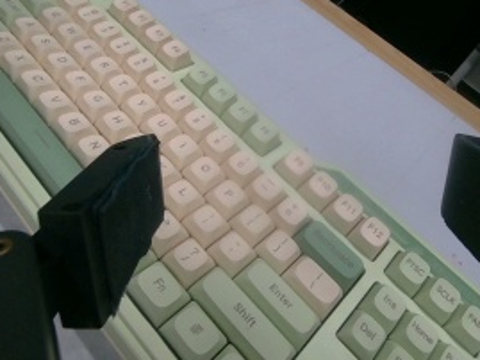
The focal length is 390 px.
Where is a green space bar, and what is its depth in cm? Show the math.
Location: (49, 159)
Edges: (9, 138), (38, 115)
Apparent span = sqrt((38 - 9)**2 + (138 - 115)**2) = 37 px
Physical span ~ 1.7 cm
Depth = focal length * physical span / apparent span = 390 * 1.7 / 37 = 17.9 cm
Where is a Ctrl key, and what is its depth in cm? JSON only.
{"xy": [193, 335], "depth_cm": 15.1}
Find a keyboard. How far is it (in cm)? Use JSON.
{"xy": [284, 273], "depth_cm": 18.6}
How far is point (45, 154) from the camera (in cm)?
18.4
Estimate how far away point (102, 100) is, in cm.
21.6
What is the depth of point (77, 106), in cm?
21.4
